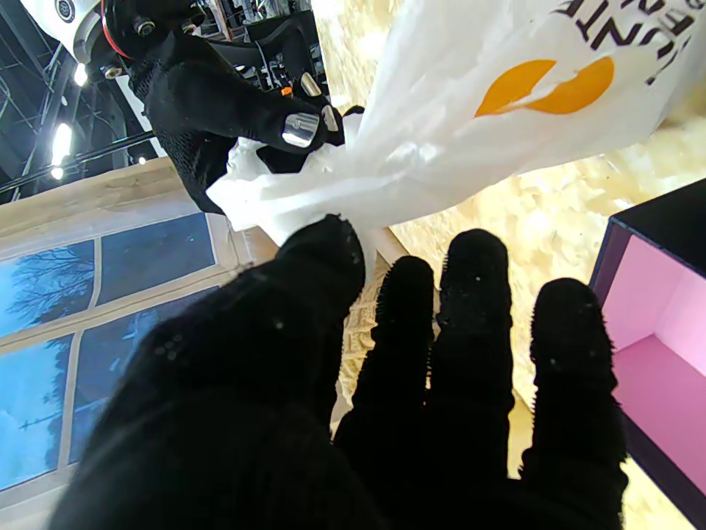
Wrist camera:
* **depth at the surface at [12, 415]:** 534mm
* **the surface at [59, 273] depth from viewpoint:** 774mm
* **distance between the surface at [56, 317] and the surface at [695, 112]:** 850mm
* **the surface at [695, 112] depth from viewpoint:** 199mm
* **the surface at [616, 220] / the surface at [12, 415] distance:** 720mm
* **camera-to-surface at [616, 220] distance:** 170mm
